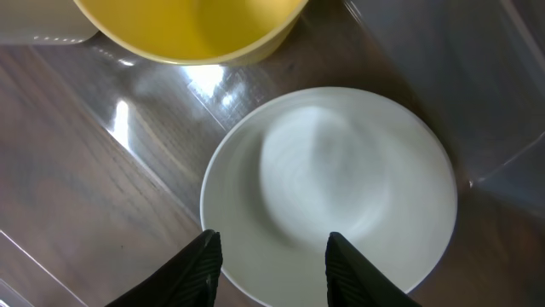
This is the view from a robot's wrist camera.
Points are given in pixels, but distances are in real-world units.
straight-line distance the spot at pixel column 518, row 252 to the spot at pixel column 390, row 191:
103 millimeters.
straight-line distance the spot at pixel column 436, row 287 to the spot at pixel column 512, row 83:
145 millimeters.
straight-line distance the spot at pixel column 53, row 222 to the spot at pixel column 328, row 110:
208 millimeters.
the spot at pixel column 436, row 287 distance from lens:
198 millimeters.
